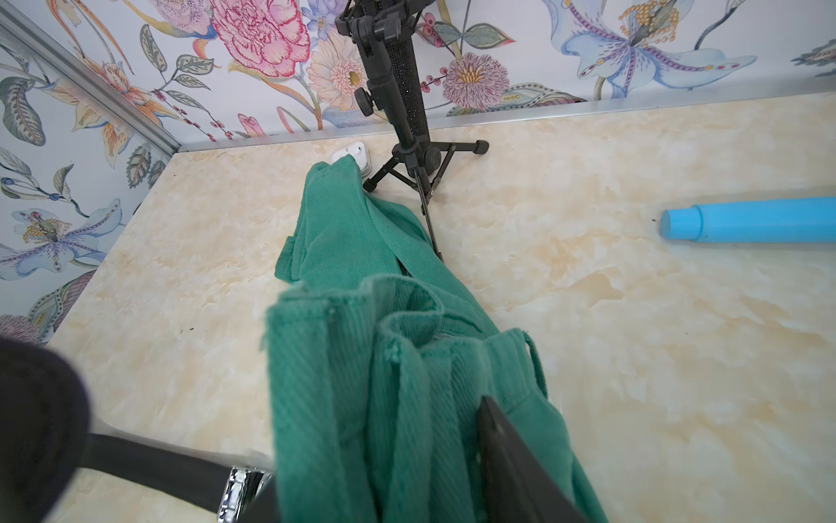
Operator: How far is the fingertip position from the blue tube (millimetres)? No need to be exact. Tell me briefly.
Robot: The blue tube lies roughly 309 mm from the fingertips.
